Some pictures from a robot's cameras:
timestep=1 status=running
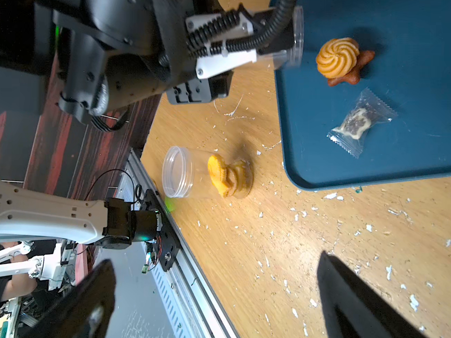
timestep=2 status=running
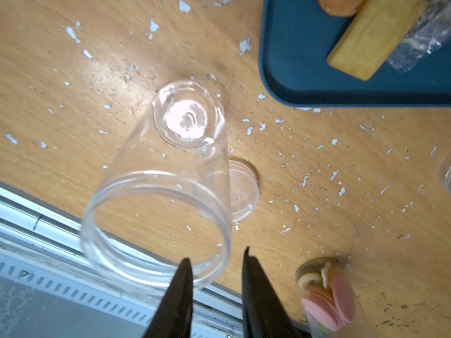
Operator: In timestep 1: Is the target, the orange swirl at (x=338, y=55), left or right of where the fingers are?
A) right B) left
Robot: A)
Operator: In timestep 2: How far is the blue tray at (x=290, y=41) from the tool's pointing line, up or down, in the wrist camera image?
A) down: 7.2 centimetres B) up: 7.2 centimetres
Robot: B)
